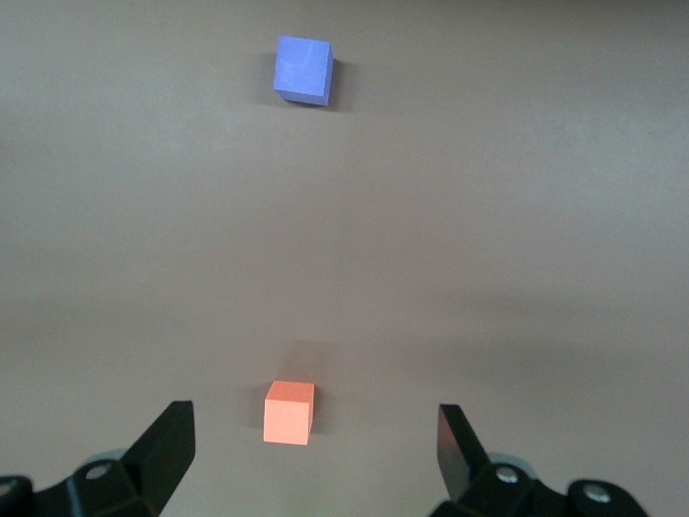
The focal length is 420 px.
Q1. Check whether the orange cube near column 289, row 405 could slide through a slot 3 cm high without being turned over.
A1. No

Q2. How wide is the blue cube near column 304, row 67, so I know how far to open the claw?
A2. 6.4 cm

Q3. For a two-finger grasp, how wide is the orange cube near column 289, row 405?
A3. 6.3 cm

